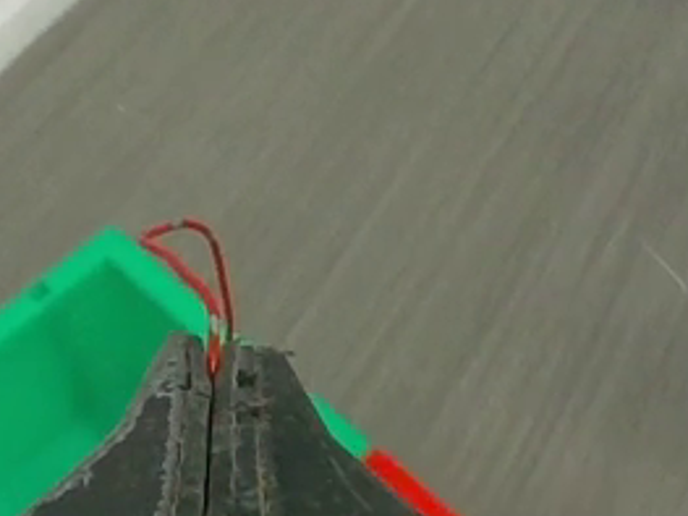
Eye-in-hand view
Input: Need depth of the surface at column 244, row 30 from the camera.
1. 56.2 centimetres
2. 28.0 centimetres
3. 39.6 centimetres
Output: 1. 56.2 centimetres
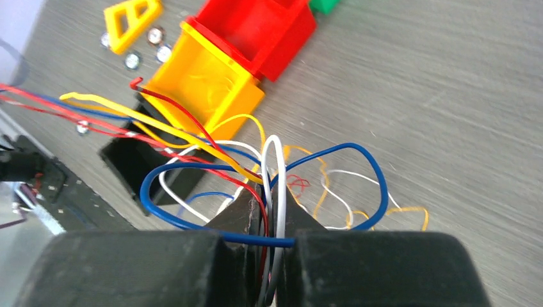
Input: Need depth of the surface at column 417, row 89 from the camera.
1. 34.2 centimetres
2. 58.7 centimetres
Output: 1. 34.2 centimetres
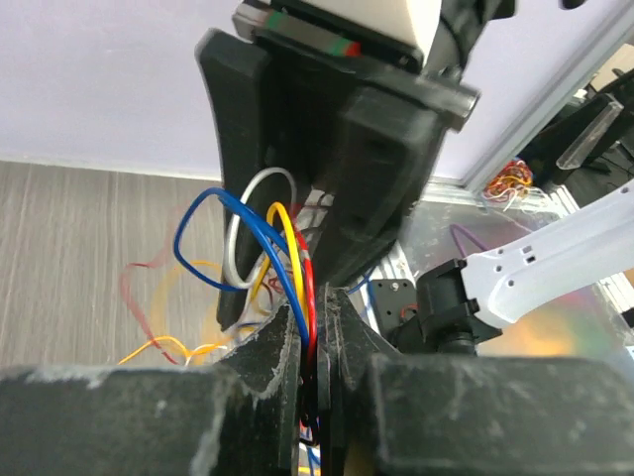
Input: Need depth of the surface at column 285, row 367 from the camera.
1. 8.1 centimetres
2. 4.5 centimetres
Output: 1. 8.1 centimetres
